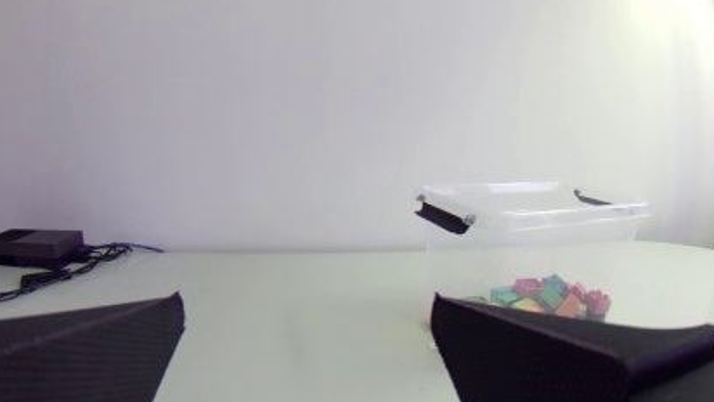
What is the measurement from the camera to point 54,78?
0.674m

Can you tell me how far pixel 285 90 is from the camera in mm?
745

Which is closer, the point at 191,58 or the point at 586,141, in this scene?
the point at 191,58

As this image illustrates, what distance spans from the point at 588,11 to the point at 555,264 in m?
0.761

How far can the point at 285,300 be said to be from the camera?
1.867 feet

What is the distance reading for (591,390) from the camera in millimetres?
49

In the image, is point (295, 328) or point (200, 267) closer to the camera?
point (295, 328)

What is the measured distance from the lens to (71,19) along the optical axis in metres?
0.653

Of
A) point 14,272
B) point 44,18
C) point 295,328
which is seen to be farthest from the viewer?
point 44,18

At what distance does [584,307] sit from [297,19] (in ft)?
2.304

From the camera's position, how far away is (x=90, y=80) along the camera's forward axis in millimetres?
689

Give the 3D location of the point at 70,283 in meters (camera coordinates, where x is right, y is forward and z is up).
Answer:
(-0.512, 0.560, -0.151)

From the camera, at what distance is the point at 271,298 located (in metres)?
0.573

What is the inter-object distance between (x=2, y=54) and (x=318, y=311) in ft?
3.246

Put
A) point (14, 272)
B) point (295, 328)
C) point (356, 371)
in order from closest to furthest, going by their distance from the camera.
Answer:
point (356, 371), point (295, 328), point (14, 272)

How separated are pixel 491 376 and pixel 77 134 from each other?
925mm

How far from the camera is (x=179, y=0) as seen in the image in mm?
683

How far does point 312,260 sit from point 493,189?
0.379 metres

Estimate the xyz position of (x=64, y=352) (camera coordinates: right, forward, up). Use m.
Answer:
(-0.047, 0.048, -0.025)

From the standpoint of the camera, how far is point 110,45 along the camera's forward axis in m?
0.680

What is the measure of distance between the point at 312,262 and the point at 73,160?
59.1 cm

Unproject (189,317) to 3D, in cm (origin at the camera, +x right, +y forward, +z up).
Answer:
(-22.8, 49.0, -16.3)
